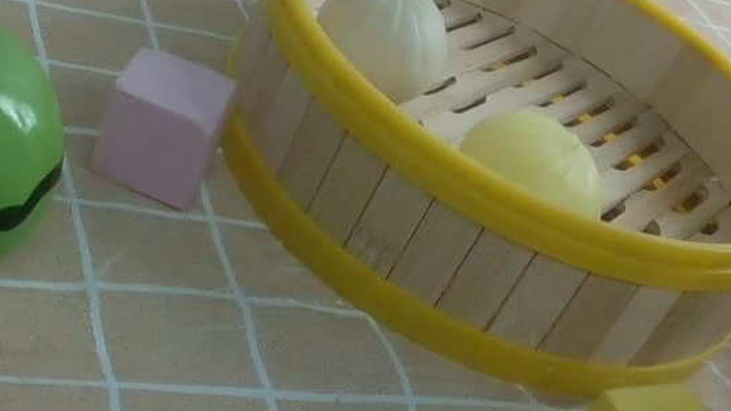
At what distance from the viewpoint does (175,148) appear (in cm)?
39.2

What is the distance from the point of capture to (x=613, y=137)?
530 millimetres

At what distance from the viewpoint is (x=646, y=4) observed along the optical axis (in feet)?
1.805

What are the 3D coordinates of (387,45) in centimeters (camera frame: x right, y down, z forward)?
(0.8, -5.8, 44.1)

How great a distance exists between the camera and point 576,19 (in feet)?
1.850

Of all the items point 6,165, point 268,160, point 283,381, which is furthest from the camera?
point 268,160

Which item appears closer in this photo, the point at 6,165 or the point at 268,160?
the point at 6,165

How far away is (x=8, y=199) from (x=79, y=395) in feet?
0.191

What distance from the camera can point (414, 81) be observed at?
0.452 meters

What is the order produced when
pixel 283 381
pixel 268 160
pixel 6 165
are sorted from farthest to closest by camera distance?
1. pixel 268 160
2. pixel 283 381
3. pixel 6 165

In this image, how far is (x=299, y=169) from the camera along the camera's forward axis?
1.332 ft

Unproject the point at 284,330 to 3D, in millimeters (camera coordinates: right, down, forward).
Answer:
(-25, 39, 380)

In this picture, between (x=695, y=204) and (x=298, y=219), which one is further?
(x=695, y=204)

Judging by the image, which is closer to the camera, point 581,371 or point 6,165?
point 6,165

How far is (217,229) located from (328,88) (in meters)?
0.062

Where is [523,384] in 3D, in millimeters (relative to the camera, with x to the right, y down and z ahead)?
(52, 60, 410)

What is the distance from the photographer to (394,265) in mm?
396

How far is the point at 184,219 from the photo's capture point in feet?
1.321

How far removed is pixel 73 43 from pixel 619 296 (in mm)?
219

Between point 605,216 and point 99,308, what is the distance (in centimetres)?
21.3

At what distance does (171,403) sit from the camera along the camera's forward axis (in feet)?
1.095

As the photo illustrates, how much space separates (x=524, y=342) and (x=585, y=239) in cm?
4.4

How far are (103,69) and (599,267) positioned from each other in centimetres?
19.5
